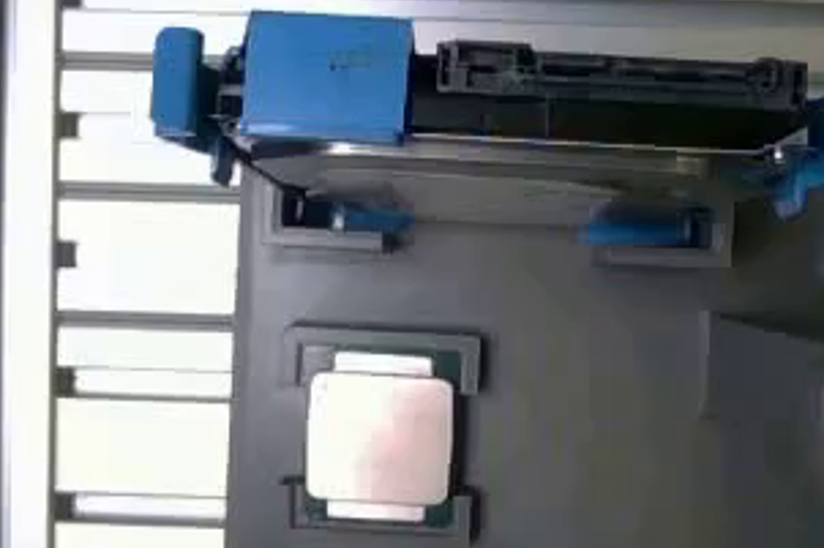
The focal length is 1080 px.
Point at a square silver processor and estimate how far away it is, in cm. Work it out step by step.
Location: (377, 426)
Edges: (309, 436), (451, 442)
Size in the image = √((451 - 309)² + (442 - 436)²) = 142 px
True size ≈ 4.1 cm
Distance from the camera = focal length × true size / size in the image = 1080 × 4.1 / 142 = 31.2 cm
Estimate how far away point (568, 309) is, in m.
0.325
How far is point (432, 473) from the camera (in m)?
0.315
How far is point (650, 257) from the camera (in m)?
0.287
